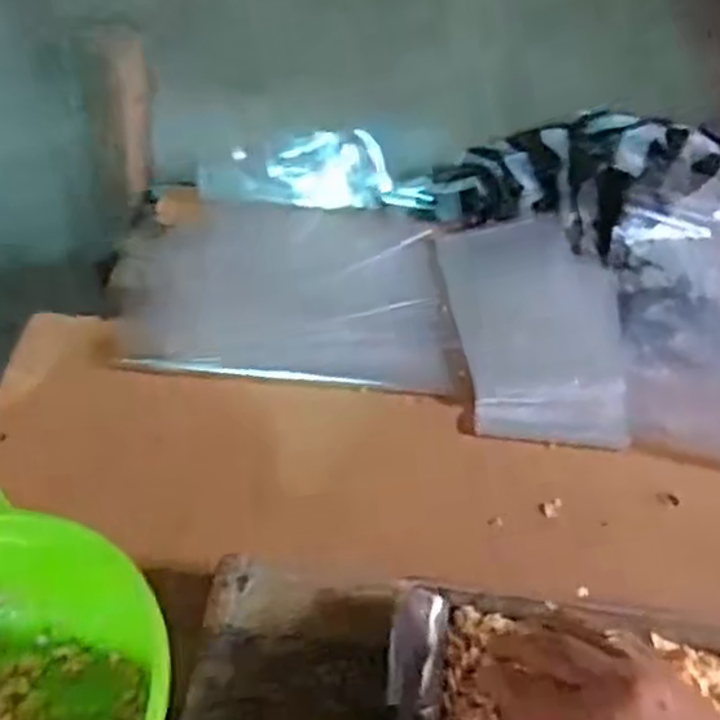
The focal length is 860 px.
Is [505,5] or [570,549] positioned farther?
[505,5]

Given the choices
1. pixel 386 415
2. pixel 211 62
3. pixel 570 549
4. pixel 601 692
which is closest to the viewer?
pixel 601 692

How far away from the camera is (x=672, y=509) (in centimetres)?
62.1

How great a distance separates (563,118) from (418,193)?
0.15m

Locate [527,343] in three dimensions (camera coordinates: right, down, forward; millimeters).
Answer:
(136, -13, 709)

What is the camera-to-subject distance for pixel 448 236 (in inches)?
31.21

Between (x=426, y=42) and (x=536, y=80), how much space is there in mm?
100

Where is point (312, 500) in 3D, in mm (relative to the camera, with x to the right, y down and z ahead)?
(-34, 101, 623)

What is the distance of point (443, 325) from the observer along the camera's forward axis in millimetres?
728

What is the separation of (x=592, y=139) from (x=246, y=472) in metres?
0.40

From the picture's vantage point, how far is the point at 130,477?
2.031 ft

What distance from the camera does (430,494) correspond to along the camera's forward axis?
621 mm

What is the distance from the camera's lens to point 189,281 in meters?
0.76

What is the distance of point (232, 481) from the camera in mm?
630

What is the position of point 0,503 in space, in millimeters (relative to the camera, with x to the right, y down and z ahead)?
(-211, 84, 500)

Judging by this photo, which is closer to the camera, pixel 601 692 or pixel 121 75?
pixel 601 692

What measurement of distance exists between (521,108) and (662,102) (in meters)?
0.12

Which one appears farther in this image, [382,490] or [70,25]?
[70,25]

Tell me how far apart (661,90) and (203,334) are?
0.43 m

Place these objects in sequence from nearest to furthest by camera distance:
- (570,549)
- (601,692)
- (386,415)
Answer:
1. (601,692)
2. (570,549)
3. (386,415)

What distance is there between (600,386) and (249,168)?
1.260ft

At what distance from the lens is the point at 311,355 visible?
0.70 meters

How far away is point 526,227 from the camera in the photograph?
80.4cm
